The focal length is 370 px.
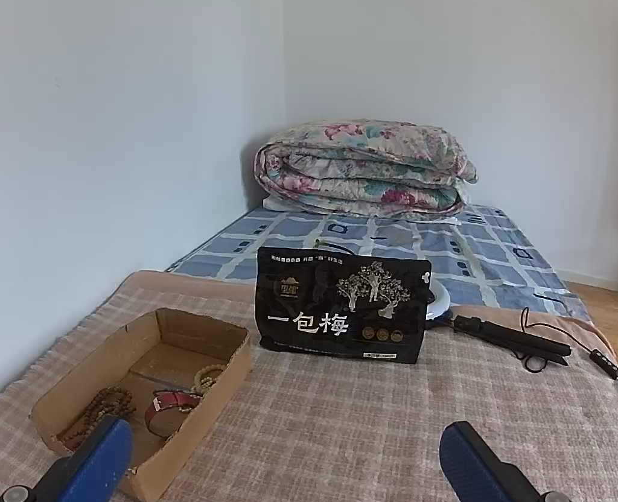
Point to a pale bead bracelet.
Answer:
(210,377)

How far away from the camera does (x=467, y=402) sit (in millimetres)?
420

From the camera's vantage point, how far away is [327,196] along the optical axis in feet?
4.153

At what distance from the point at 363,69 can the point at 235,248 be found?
1081 mm

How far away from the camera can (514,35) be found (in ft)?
4.262

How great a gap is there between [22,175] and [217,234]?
0.711 m

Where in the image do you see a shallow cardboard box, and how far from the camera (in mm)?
(183, 455), 322 mm

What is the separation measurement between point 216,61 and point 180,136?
31.7cm

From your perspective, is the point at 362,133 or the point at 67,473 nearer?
the point at 67,473

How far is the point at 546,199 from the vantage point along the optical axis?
1.512m

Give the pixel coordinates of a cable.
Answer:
[559,329]

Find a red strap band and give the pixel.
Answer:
(171, 404)

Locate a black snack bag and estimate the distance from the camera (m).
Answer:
(343, 314), 0.503 m

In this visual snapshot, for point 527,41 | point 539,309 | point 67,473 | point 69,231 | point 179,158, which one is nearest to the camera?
point 67,473

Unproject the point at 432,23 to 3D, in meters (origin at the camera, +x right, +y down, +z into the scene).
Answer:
(0.559, -1.042, 1.378)

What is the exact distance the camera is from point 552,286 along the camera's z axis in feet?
2.617

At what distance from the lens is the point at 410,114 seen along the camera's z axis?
155.0 centimetres

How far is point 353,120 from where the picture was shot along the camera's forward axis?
4.214 ft

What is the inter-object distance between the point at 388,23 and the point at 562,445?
166.6cm

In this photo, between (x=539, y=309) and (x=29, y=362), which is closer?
(x=29, y=362)

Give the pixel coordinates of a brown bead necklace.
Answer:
(99, 413)

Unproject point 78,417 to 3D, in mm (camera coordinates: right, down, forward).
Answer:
(-283, 195, 358)

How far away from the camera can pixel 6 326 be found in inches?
16.48
